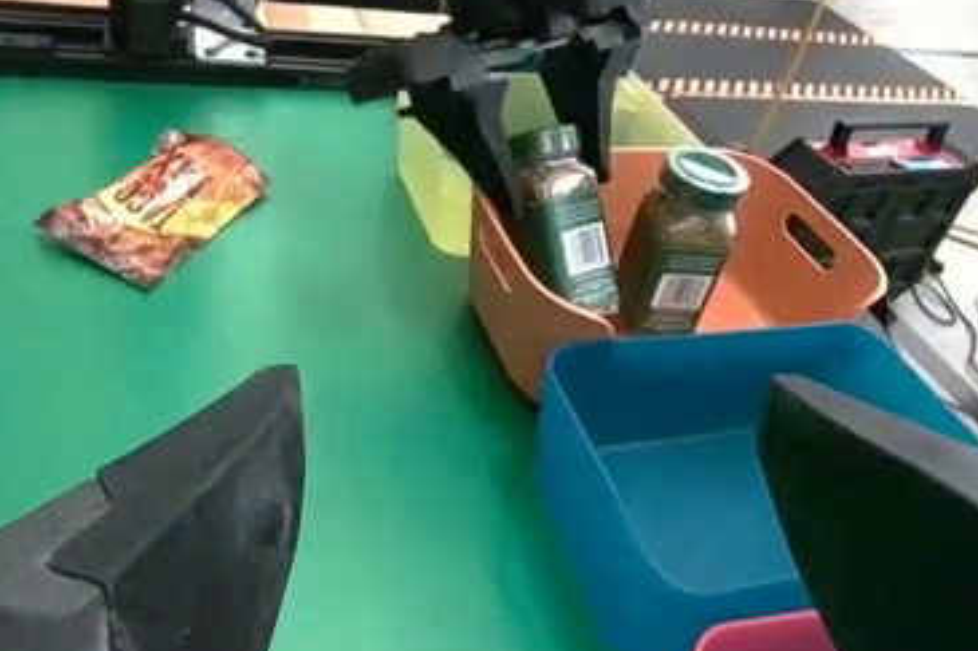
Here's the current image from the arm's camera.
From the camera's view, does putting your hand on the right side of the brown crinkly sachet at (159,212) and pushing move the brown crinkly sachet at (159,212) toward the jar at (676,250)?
no

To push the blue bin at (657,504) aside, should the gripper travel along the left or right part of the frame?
right

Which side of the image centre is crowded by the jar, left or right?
right

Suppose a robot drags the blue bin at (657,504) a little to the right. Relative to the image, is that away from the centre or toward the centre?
away from the centre

